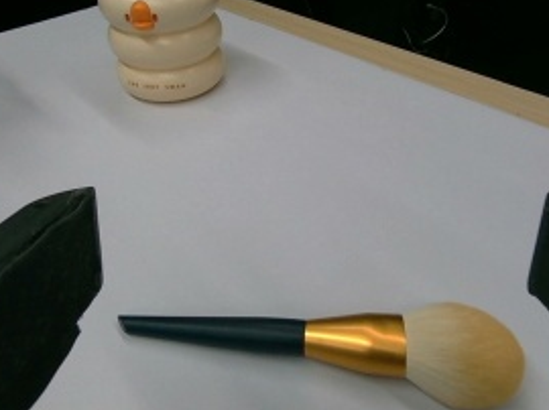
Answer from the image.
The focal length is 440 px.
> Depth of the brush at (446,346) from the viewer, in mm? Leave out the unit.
189
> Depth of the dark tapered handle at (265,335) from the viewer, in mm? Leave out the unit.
211
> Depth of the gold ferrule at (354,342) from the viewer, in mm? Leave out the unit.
203
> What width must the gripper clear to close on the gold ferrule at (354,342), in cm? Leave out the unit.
2.4
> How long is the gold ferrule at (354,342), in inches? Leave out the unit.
1.8
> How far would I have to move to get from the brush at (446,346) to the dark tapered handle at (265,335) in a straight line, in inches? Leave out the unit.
3.2
